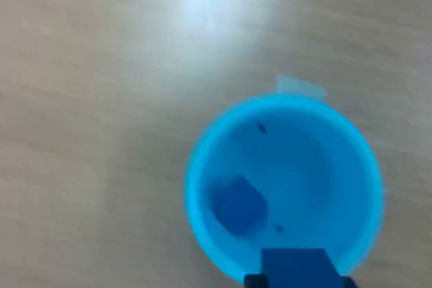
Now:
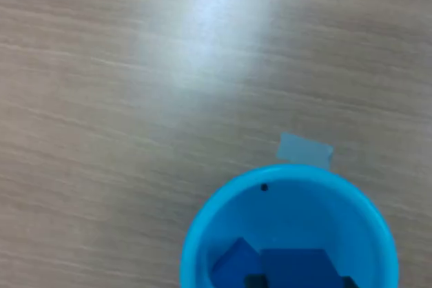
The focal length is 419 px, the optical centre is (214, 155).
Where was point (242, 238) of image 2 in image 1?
[241, 175]
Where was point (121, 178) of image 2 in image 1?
[124, 118]
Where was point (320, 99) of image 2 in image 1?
[315, 41]
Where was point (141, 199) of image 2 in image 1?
[143, 139]
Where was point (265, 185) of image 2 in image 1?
[262, 126]
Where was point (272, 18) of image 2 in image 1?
out of view
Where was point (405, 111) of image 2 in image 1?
[396, 52]
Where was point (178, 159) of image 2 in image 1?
[178, 100]
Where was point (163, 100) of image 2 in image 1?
[163, 42]
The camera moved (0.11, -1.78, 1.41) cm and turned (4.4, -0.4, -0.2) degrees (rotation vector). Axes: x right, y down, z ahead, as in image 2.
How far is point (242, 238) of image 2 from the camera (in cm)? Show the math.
Match in image 1: (241, 175)
Lens distortion: small
Corrected for the turn = (241, 175) rotated by (-4.4, 0.4, 0.2) degrees = (244, 208)
Disparity in y = 208 − 238 = -30 px
Pixels from centre = 208 − 155 = 53 px
Depth = (focal length × move down − pixels from centre × move ahead) / disparity = (419 × (-1.78) − 53 × 1.41) / (-30) = (-745.82 − 74.73) / (-30) = -820.55 / (-30) = 27.4 cm
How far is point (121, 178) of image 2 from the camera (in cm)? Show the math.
Match in image 1: (124, 118)
Lens distortion: small
Corrected for the turn = (124, 118) rotated by (-4.4, 0.4, 0.2) degrees = (127, 150)
Disparity in y = 150 − 178 = -28 px
Pixels from centre = 150 − 155 = -5 px
Depth = (focal length × move down − pixels from centre × move ahead) / disparity = (419 × (-1.78) − (-5) × 1.41) / (-28) = (-745.82 − (-7.05)) / (-28) = -738.77 / (-28) = 26.4 cm
